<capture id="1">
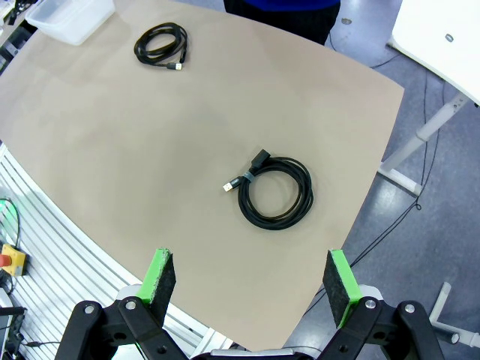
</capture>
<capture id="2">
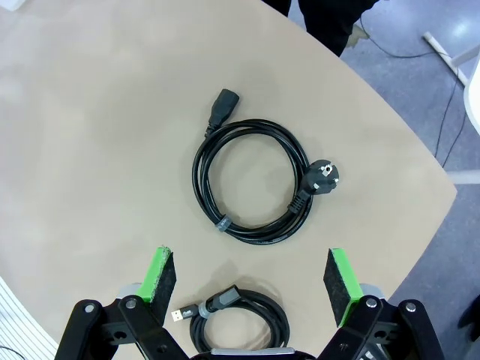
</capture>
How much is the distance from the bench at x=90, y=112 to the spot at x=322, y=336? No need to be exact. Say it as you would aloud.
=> Forty-three centimetres
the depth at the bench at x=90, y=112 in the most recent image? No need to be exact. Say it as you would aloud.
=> Thirty-two centimetres
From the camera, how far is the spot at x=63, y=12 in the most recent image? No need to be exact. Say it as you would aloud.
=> Thirty-two centimetres
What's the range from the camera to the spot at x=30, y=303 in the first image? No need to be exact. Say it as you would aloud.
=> Fifty-eight centimetres
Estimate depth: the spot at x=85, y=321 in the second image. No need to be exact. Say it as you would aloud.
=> Eight centimetres
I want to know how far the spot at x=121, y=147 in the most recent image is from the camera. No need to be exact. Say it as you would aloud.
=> Thirty-two centimetres
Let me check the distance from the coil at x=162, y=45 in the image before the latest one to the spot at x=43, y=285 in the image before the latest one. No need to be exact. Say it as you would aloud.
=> Seventy-two centimetres
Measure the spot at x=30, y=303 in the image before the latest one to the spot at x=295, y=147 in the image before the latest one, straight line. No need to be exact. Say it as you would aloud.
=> Eighty-five centimetres
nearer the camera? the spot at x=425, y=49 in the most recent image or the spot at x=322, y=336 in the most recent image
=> The spot at x=322, y=336 in the most recent image
